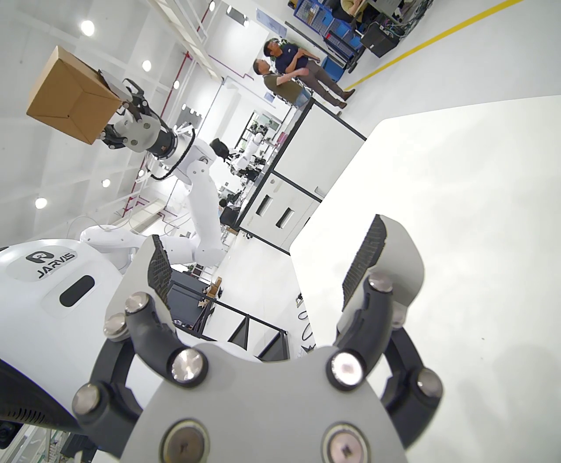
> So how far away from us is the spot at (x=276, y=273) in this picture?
2.59 m
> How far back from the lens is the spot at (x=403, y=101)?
1.82 m
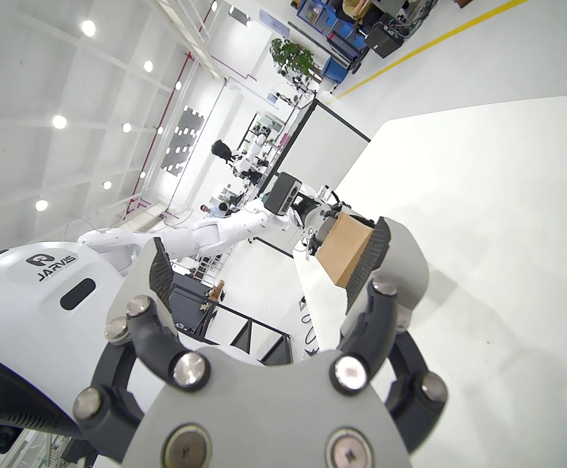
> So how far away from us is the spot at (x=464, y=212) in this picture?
0.33 m
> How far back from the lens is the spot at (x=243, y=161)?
2.16 m
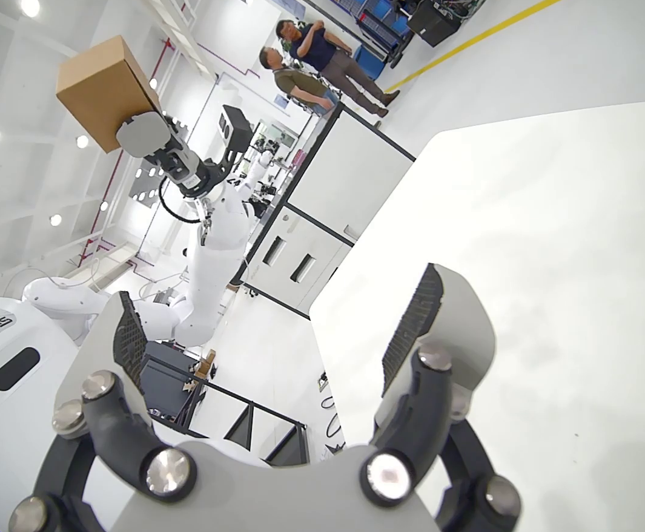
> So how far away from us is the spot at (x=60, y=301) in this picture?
0.45 m
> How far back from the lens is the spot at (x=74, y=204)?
4.23 m
